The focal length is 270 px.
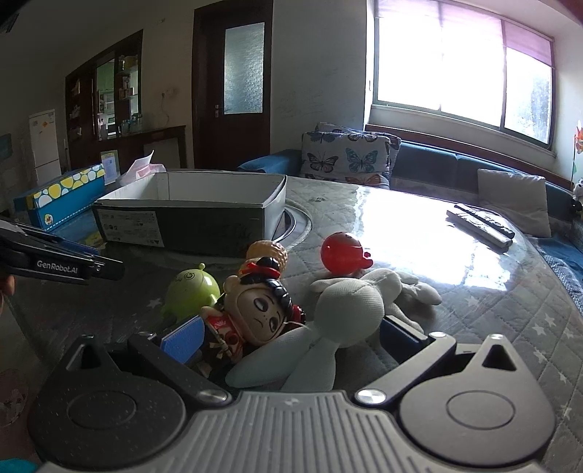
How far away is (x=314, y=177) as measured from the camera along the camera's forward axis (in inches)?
67.26

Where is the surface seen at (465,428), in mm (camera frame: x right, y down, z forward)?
(36, 37, 39)

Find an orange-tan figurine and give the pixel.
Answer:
(265, 250)

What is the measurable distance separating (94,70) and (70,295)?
4.550 m

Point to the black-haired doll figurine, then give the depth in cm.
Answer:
[254, 312], 18.7 cm

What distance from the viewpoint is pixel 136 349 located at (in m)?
0.071

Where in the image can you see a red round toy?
(344,252)

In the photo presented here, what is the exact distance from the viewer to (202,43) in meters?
1.980

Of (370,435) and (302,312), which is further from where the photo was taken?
(302,312)

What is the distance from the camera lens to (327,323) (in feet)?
0.616

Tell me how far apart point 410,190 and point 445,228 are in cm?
143.8

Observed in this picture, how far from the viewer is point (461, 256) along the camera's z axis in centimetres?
35.7

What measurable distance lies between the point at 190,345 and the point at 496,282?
38.1 cm

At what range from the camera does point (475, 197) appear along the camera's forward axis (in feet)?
5.132

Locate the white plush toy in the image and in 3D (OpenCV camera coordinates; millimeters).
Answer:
(346, 309), at (40, 41, 187)

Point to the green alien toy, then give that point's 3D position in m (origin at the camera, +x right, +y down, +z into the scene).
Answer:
(191, 287), at (-0.081, 0.029, 0.210)

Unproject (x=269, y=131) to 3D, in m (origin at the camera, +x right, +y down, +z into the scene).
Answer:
(-0.184, -1.012, 2.134)

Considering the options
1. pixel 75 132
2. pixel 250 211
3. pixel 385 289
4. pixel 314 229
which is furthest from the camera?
pixel 75 132

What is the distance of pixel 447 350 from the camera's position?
7.4 cm

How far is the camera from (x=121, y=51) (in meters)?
2.188

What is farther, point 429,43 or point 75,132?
point 75,132

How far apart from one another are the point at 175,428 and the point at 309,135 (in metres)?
1.883
